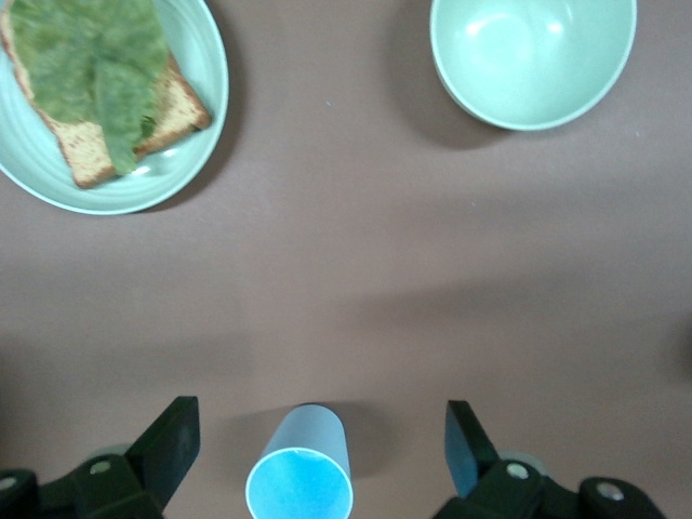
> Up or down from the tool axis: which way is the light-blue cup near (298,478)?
Down
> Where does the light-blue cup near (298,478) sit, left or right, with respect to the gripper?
Left
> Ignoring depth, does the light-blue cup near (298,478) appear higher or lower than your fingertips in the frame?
Lower
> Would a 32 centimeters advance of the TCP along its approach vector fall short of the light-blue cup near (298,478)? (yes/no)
No
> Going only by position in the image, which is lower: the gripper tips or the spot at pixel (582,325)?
The gripper tips
